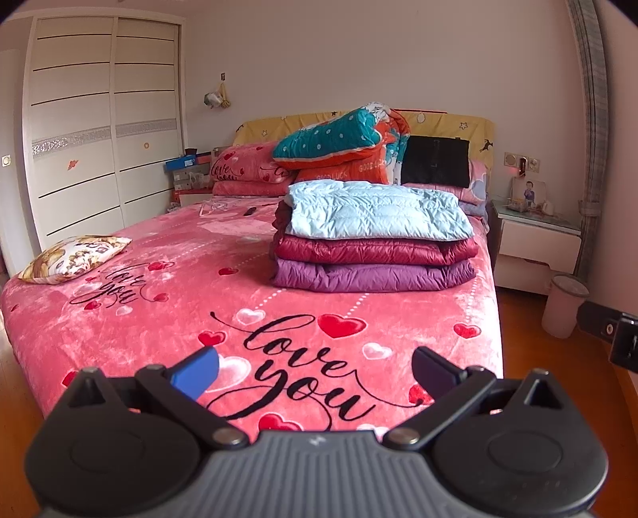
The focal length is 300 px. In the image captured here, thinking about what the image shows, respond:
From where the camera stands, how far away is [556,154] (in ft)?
4.159

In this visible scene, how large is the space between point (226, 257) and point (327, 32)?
190.2cm

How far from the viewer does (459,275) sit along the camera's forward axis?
65.3 cm

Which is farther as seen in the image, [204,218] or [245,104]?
[245,104]

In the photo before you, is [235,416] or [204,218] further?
[204,218]

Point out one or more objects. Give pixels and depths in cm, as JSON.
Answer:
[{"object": "bed", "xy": [131, 318], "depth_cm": 55.5}, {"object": "small patterned cushion", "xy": [73, 259], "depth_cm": 71.0}, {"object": "rolled teal-and-orange quilt", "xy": [339, 139], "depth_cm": 128.7}, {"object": "maroon jacket", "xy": [375, 251], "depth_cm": 63.9}, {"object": "wardrobe", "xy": [99, 139], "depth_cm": 172.3}, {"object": "purple jacket", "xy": [371, 277], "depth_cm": 65.1}]

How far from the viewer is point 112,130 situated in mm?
1806

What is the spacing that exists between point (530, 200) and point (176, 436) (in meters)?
2.011

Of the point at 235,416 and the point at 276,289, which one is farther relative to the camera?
the point at 276,289

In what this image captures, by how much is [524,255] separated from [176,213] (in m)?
1.935

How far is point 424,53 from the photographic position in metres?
1.404

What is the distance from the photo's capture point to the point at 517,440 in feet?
0.166

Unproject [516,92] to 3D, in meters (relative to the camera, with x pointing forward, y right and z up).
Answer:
(1.239, 1.228, 1.161)

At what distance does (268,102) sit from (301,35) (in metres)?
0.624

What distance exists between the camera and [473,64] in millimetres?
1296

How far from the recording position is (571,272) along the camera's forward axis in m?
1.179

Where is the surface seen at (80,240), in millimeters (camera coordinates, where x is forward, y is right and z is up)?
(815, -849, 145)

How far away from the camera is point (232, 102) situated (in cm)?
214.5
